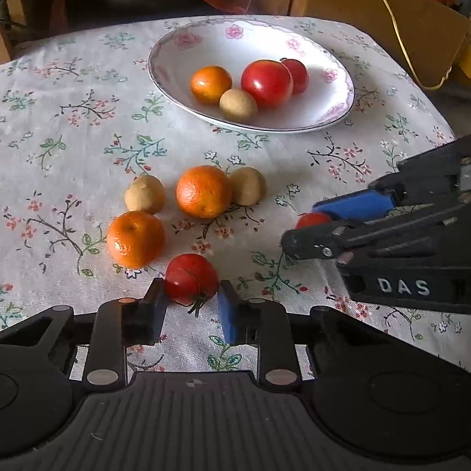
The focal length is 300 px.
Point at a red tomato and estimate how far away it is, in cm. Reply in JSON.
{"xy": [191, 277], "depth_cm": 15.0}
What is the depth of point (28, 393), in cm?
4.8
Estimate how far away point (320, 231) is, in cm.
14.7
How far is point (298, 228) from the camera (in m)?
0.165
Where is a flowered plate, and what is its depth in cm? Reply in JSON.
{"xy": [162, 78], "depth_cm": 22.9}
